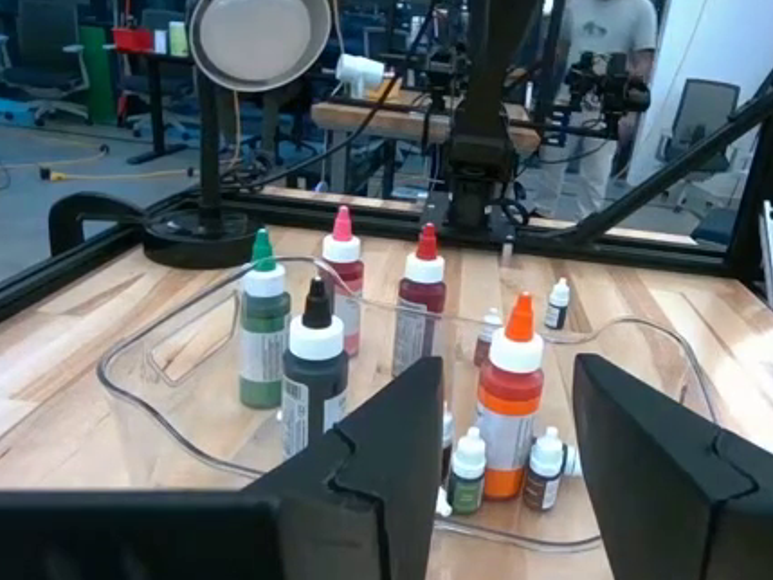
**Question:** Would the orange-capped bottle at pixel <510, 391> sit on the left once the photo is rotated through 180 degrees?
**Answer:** yes

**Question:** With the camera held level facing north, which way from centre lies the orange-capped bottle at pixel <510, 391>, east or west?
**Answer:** east

